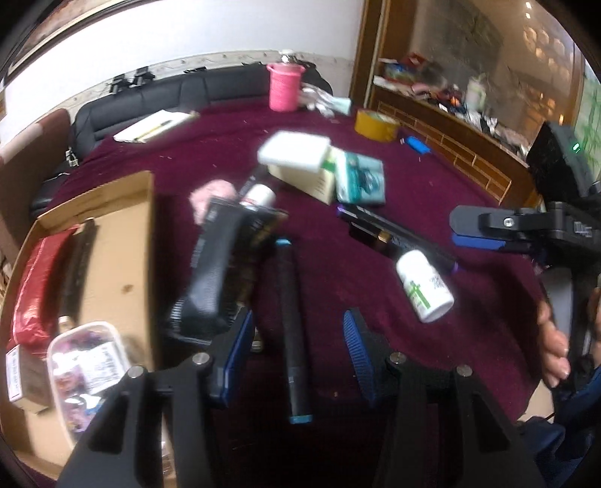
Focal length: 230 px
* **the surface at [391, 268] camera distance:** 210 mm.
* **the surface at [340, 205] camera distance:** 248 mm.
* **the surface at [371, 88] camera distance:** 1268 mm.
* **the surface at [449, 366] camera distance:** 142 mm.
